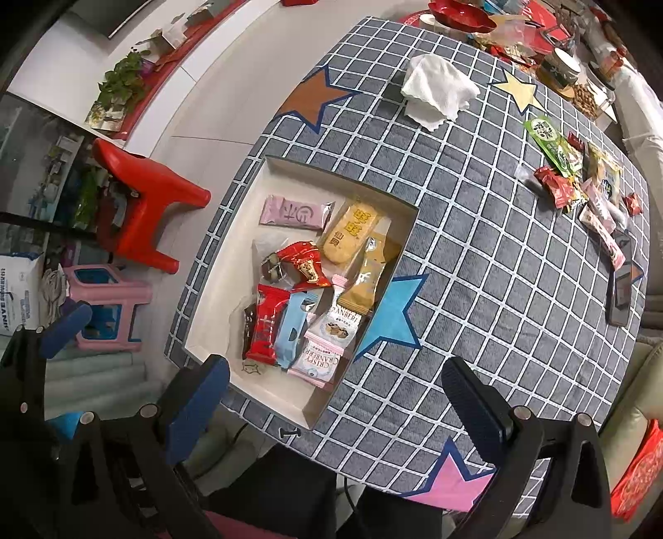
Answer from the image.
For the pink bar at column 296, row 214 versus the point at column 472, row 402, closer to the camera is the point at column 472, row 402.
From the lens, the red pack at column 267, row 328 is about 10.7 in away.
In camera coordinates, the yellow cracker pack at column 352, row 236 has a depth of 11.0 in.
A straight line from the red stool at column 141, row 203 to the pink bar at column 296, row 214 would be 29.0 in long.
From the viewpoint of this photo, the white tissue at column 437, row 91 is 9.7 in away.
